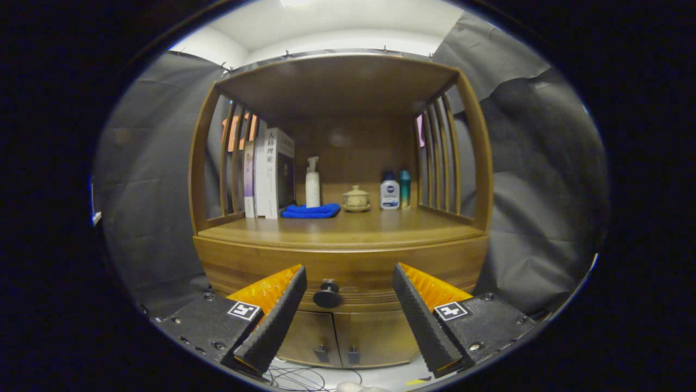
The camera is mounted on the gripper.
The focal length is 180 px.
* **the drawer knob at pixel (328, 294) camera distance (inches):** 8.1
* **3D dist the drawer knob at pixel (328, 294) to the point at (282, 138) (inches):** 17.8
* **spatial distance the point at (205, 213) to the point at (460, 294) (inches):** 16.5
* **camera proximity the point at (212, 160) vs the point at (460, 294):** point at (460, 294)
* **d(the point at (212, 160), the point at (503, 177)) (inches):** 66.8
